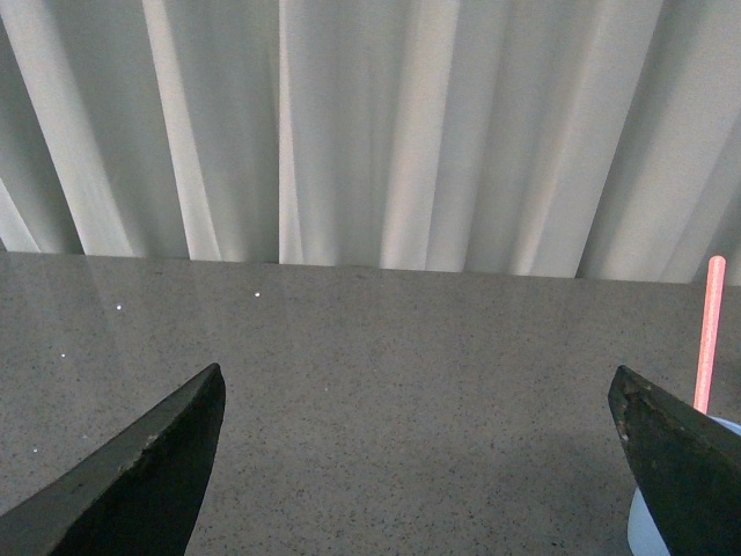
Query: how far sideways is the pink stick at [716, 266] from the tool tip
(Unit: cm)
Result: right 23.4 centimetres
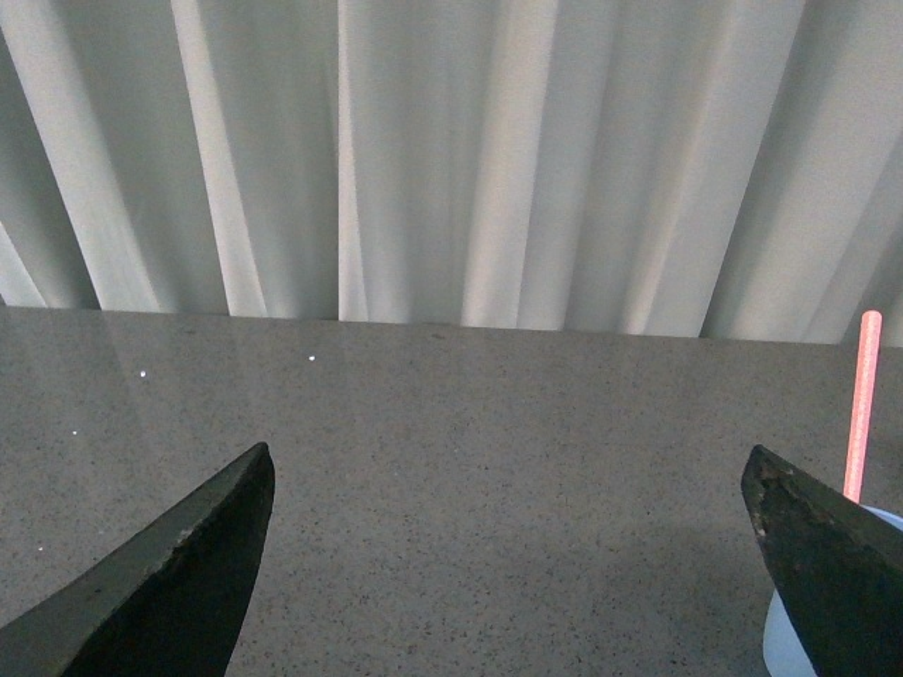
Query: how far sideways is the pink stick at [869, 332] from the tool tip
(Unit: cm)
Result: right 21.4 centimetres
